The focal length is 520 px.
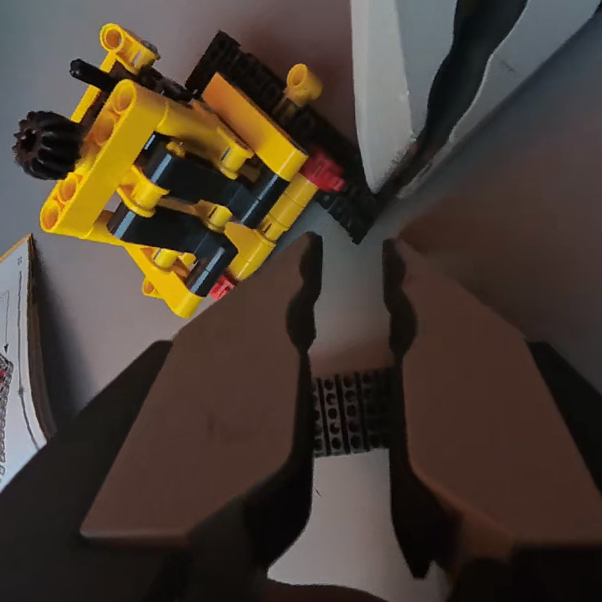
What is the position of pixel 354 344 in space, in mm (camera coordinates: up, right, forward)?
(-13, 18, 157)

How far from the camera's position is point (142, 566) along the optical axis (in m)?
0.064

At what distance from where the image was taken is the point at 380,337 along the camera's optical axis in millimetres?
153

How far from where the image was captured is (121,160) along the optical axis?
0.388ft

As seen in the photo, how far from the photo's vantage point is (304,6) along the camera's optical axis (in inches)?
7.08

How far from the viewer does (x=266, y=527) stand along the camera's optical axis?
7.2cm

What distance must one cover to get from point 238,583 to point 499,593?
0.029m

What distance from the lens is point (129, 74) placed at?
0.474 ft

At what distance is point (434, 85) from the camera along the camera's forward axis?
0.131 metres

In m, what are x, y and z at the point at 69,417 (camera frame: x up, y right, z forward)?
(-0.045, -0.088, 0.217)

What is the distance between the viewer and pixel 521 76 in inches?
4.73

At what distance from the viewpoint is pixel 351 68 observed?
0.168 metres

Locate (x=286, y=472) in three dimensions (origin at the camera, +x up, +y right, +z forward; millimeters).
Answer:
(-23, -1, 72)
